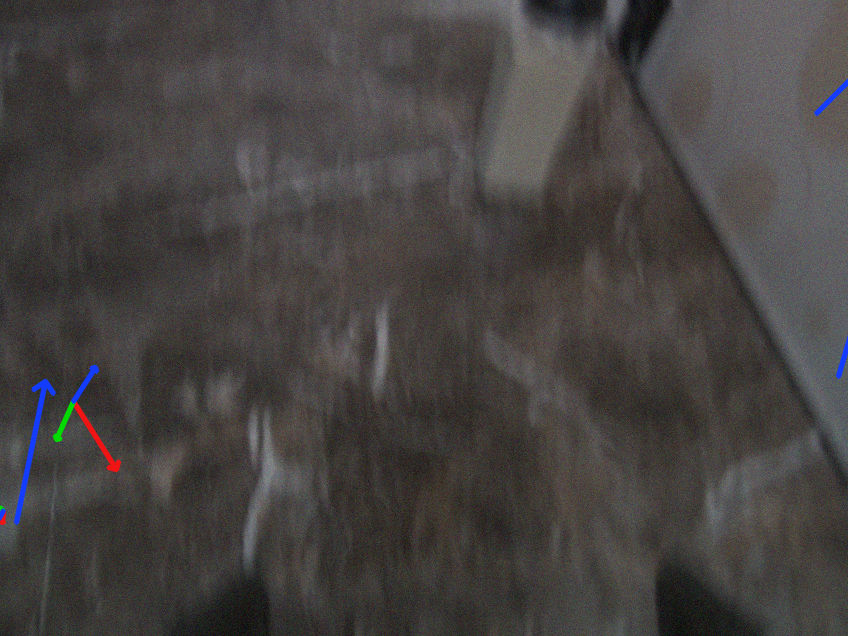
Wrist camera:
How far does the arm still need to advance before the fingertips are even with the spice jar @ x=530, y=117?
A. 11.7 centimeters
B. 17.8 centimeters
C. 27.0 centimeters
B. 17.8 centimeters
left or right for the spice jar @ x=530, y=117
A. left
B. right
B. right
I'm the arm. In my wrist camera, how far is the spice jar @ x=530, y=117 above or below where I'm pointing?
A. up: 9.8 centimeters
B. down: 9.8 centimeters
A. up: 9.8 centimeters
